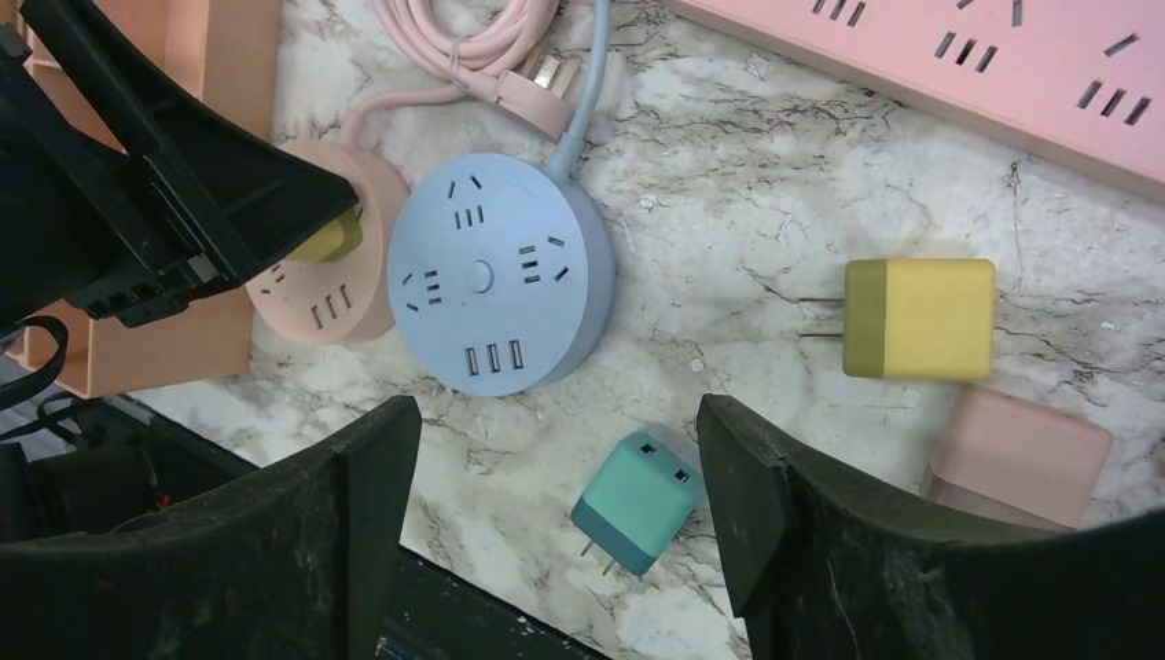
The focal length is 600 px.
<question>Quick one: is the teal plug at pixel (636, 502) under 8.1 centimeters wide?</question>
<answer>yes</answer>
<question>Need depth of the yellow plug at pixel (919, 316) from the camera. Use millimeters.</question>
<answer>From the viewpoint of this photo, the yellow plug at pixel (919, 316) is 195 millimeters away.</answer>
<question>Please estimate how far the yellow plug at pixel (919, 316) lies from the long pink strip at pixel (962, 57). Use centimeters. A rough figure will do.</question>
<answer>The distance of the yellow plug at pixel (919, 316) from the long pink strip at pixel (962, 57) is about 8 centimeters.</answer>
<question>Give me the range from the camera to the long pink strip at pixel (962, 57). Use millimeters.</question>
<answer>The distance from the camera to the long pink strip at pixel (962, 57) is 183 millimeters.</answer>
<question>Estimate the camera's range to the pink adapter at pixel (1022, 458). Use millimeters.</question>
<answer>From the lens, the pink adapter at pixel (1022, 458) is about 187 millimeters away.</answer>
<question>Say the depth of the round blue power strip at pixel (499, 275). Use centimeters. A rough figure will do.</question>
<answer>The round blue power strip at pixel (499, 275) is at a depth of 26 centimeters.</answer>
